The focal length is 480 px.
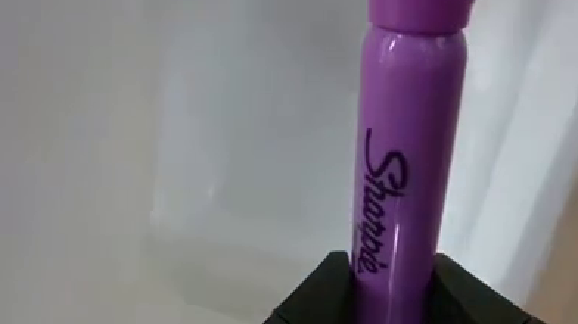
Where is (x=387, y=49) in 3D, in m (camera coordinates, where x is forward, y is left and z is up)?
(0.073, -0.015, 0.017)

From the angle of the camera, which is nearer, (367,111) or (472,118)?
(367,111)

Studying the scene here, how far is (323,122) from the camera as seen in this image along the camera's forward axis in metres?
0.165

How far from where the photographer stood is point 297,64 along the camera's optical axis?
0.162 m

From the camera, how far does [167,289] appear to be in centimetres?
19.6

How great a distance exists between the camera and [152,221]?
19.0 cm

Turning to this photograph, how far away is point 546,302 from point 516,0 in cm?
10.8

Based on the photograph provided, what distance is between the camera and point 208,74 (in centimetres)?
17.0

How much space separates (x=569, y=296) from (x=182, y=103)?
0.517ft

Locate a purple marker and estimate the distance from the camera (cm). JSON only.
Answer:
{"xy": [407, 105], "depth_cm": 7.5}

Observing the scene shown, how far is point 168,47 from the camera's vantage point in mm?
170

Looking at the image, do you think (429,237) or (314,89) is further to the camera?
(314,89)

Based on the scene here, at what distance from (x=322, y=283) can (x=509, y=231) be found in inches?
4.12

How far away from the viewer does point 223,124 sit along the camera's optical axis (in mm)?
175

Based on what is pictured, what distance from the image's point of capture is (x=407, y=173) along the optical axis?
79 mm

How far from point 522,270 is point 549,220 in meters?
0.022

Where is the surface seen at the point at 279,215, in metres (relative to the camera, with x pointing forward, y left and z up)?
(0.179, 0.003, -0.020)

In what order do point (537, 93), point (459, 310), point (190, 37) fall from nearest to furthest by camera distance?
point (459, 310)
point (537, 93)
point (190, 37)
